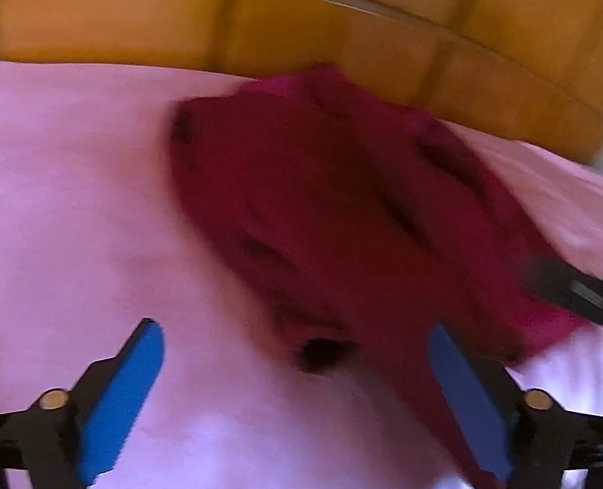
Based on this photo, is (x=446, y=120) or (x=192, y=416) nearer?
(x=192, y=416)

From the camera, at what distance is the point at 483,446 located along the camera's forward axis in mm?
72

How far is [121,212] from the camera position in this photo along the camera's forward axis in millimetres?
252

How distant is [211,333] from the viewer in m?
0.21

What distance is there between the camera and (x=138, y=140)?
12.42 inches

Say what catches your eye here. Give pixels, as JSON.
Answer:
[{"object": "dark red small garment", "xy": [358, 209]}]

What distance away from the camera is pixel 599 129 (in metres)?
0.82

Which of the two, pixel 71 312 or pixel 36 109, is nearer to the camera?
pixel 71 312

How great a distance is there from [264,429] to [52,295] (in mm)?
150

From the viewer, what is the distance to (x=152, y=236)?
24.4cm

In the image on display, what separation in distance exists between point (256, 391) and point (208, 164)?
0.18 m

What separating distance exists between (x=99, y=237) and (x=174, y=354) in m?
0.10

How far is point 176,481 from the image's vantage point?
0.15 m

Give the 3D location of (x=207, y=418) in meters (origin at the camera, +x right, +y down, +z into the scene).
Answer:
(-0.048, 0.091, 0.174)

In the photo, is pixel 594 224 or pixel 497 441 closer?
pixel 497 441

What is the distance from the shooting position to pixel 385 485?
17.1 cm

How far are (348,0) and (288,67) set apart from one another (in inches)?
6.03

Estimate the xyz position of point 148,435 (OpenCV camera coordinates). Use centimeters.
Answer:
(-7.5, 9.7, 15.8)
